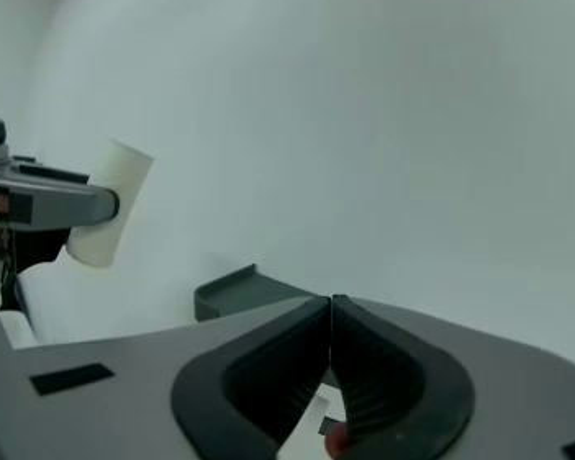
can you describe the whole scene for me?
two black-tipped gripper fingers meet at the bottom of the view, with a dark grey object just behind them and a bit of something red peeking out below. on the left, another grey gripper is holding a tilted white cylinder. the background is plain and pale.
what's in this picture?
a close-up of a gripper's grey and black fingers, with another robot arm on the left holding a white cylinder in front of a pale background.
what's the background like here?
a plain, pale whitish surface
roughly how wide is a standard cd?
a standard cd is about 12 centimeters across.
Depth reading at the point located at column 238, row 292? Tell me briefly.
It's about 241 mm away.
